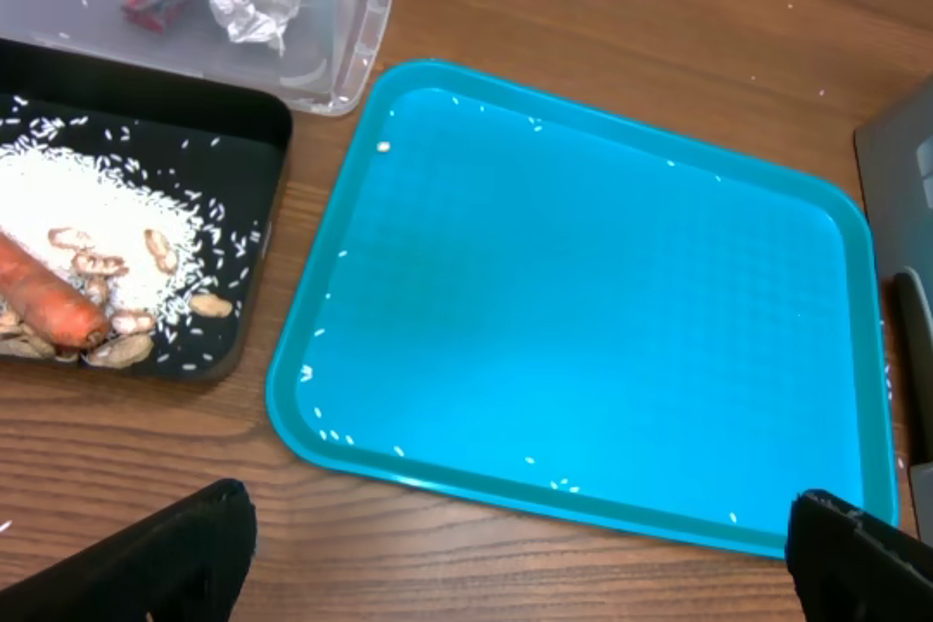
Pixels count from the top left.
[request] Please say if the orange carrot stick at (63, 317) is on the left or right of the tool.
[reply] left
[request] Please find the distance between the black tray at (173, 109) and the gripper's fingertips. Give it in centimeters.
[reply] 38.1 cm
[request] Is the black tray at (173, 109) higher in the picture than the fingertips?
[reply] yes
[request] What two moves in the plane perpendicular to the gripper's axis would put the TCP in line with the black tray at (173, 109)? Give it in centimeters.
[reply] left: 22.5 cm, up: 3.2 cm
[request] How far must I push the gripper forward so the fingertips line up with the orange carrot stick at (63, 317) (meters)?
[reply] 0.179 m
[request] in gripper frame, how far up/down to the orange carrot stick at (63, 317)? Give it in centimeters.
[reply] down: 5.3 cm
